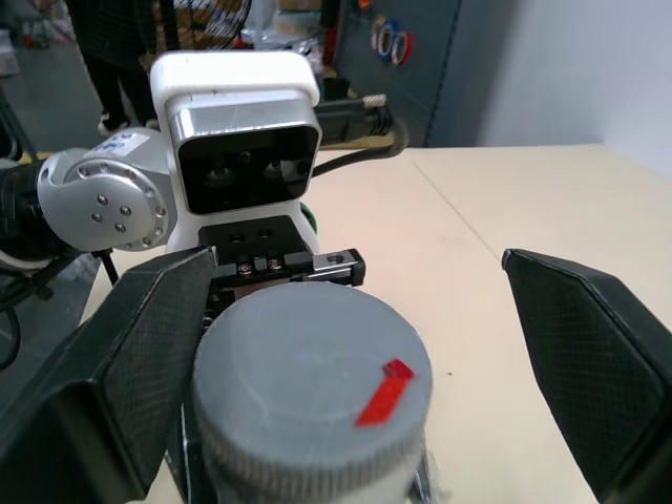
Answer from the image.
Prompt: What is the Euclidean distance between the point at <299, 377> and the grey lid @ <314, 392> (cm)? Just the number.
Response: 0.4

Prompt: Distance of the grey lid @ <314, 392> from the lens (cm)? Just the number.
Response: 7.1

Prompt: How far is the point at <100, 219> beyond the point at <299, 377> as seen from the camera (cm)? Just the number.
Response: 14.6

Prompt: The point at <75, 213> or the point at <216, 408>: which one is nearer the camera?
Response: point at <216, 408>

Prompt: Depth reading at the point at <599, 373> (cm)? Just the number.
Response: 6.6

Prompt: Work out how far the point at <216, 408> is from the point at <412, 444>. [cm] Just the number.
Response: 3.4

